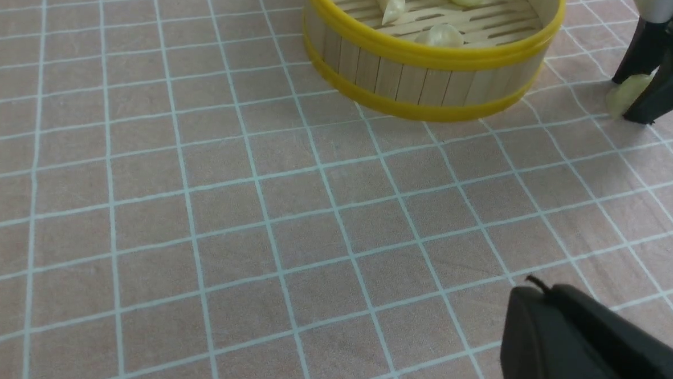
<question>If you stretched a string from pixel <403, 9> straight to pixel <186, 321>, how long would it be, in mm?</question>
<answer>316</answer>
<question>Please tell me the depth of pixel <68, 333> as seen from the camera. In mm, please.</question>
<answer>293</answer>
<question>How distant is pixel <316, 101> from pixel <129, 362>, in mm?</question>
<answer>238</answer>
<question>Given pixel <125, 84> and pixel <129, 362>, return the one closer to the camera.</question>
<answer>pixel <129, 362></answer>
